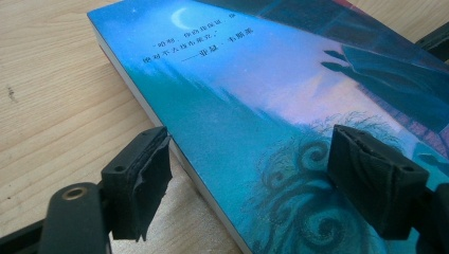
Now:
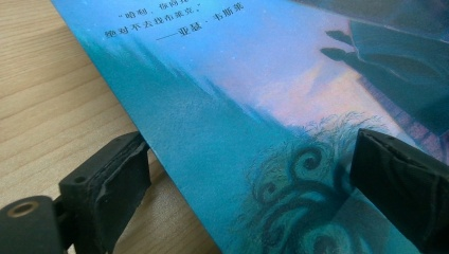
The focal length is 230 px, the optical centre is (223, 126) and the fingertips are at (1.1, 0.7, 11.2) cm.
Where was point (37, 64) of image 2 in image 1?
[87, 93]
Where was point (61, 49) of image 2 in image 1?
[104, 80]
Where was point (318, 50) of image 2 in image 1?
[319, 63]
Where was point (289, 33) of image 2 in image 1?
[293, 50]
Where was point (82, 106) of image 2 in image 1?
[117, 124]
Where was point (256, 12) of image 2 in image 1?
[264, 34]
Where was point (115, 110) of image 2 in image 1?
[143, 125]
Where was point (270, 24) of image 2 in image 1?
[276, 43]
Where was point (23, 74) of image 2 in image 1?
[77, 102]
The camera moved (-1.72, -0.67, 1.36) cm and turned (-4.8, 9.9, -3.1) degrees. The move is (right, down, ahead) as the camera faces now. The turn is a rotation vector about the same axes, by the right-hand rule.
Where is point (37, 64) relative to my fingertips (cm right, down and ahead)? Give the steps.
Match in image 1: (87, 93)
Lens distortion: small
With the camera's turn undone = (87, 93) rotated by (4.8, -9.9, 3.1) degrees = (26, 58)
Parallax in x = 26 − 37 = -11 px
Pixels from centre = 26 − 223 = -197 px
Depth = (focal length × move right − pixels from centre × move ahead) / parallax = (230 × (-1.72) − (-197) × 1.36) / (-11) = (-395.6 − (-267.92)) / (-11) = -127.68 / (-11) = 11.6 cm
Right of the camera = (x − centre x) × depth / focal length = (37 − 223) × 11.6 / 230 = -9.4 cm
Down from the camera = (y − centre y) × depth / focal length = (64 − 126) × 11.6 / 230 = -3.1 cm
From the fingertips = (right, down, depth) − fingertips = (-9.4, -3.1, 11.6) − (1.1, 0.7, 11.2) = (-10.5, -3.8, 0.4) cm
Is that point where the fingertips would close? no
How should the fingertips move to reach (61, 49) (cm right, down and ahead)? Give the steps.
Match in image 1: (104, 80)
Lens distortion: small
With the camera's turn undone = (104, 80) rotated by (4.8, -9.9, 3.1) degrees = (48, 44)
Parallax in x = 48 − 61 = -13 px
Pixels from centre = 48 − 223 = -175 px
Depth = (focal length × move right − pixels from centre × move ahead) / parallax = (230 × (-1.72) − (-175) × 1.36) / (-13) = (-395.6 − (-238)) / (-13) = -157.6 / (-13) = 12.1 cm
Right of the camera ≈ -8.6 cm
Down from the camera ≈ -4.2 cm
From the fingertips = (right, down, depth) − fingertips = (-8.6, -4.2, 12.1) − (1.1, 0.7, 11.2) = (-9.7, -4.9, 0.9) cm
Is that point where the fingertips would close? no
